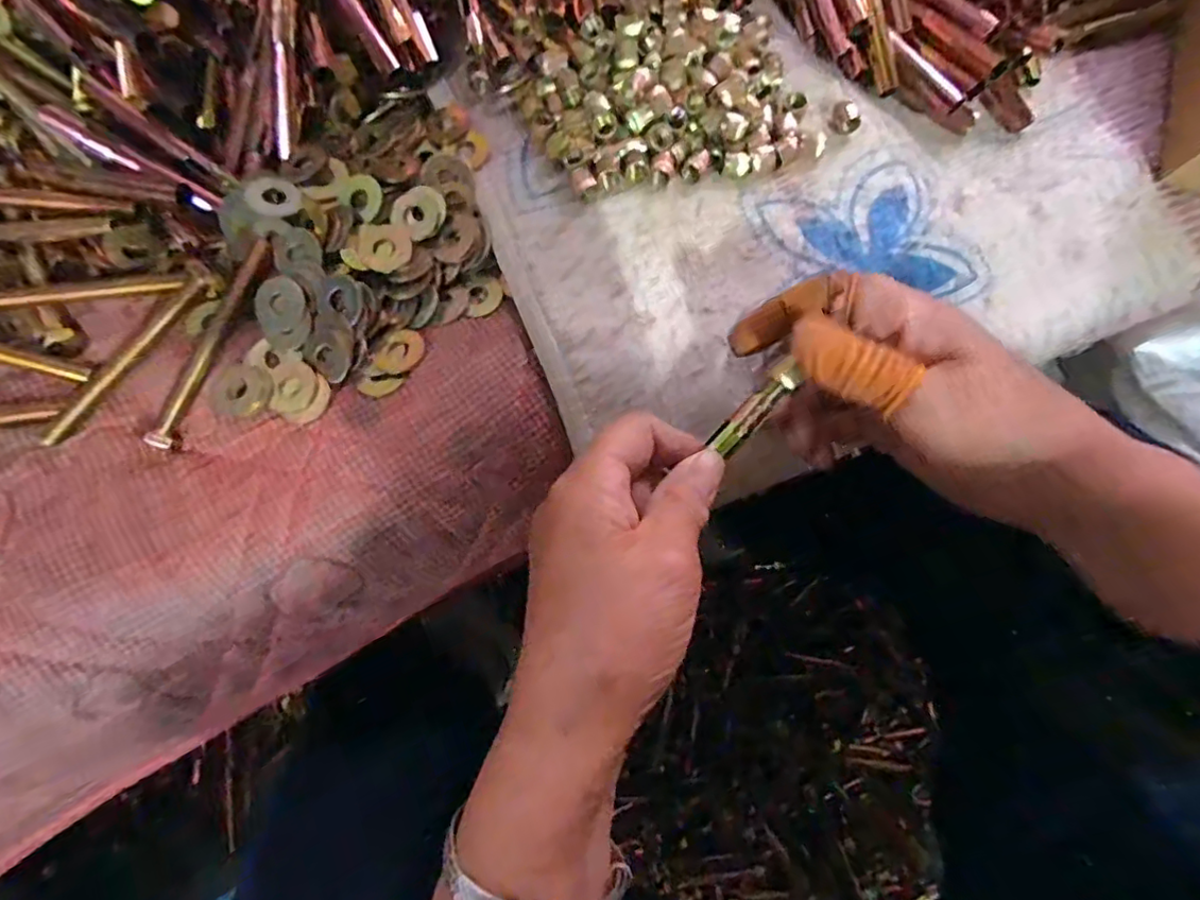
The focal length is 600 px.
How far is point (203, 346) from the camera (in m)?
0.27
